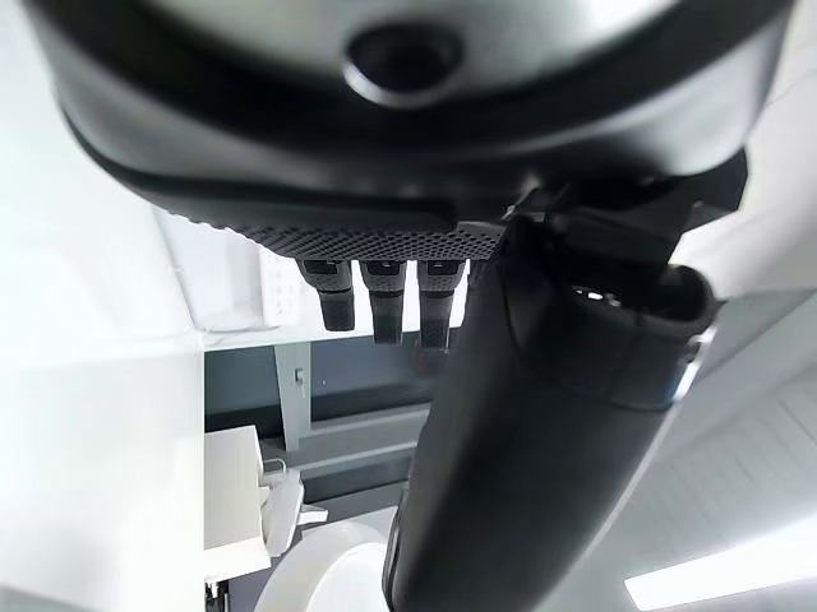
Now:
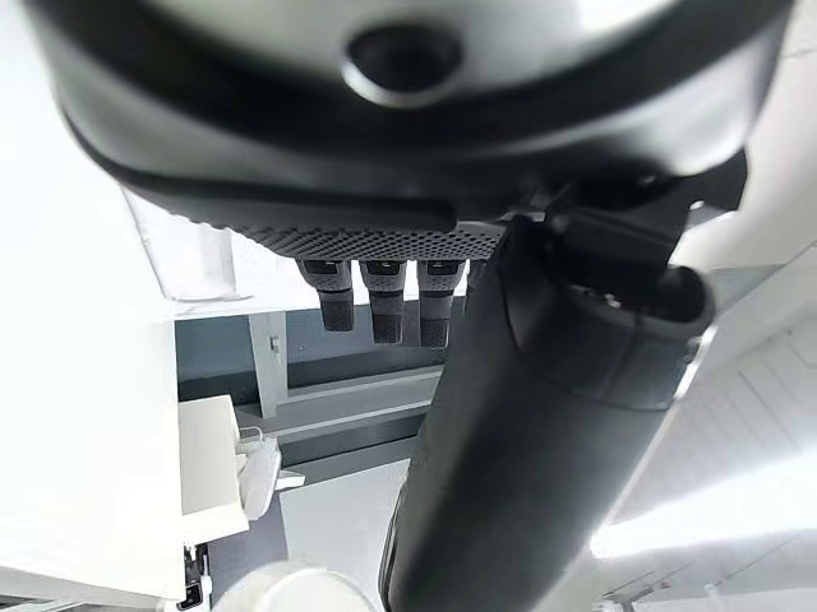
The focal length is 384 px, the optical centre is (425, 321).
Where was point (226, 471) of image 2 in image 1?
[249, 503]
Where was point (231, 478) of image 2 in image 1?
[254, 511]
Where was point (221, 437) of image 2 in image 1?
[245, 469]
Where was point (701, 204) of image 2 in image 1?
on the gripper
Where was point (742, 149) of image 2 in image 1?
on the gripper
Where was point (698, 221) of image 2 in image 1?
on the gripper
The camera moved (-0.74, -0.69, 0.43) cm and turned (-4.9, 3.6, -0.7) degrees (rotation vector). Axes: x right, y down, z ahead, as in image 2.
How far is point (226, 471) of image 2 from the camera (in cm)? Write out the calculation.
In image 1: (249, 503)
Lens distortion: small
Corrected for the turn = (249, 503) rotated by (4.9, -3.6, 0.7) degrees = (224, 467)
Parallax in y = 467 - 471 = -4 px, too small to triangulate
Depth by eye ~ 82.0 cm
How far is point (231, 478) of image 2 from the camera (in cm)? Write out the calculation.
In image 1: (254, 511)
Lens distortion: small
Corrected for the turn = (254, 511) rotated by (4.9, -3.6, 0.7) degrees = (229, 474)
Parallax in y = 474 - 478 = -4 px, too small to triangulate
Depth by eye ~ 81.2 cm
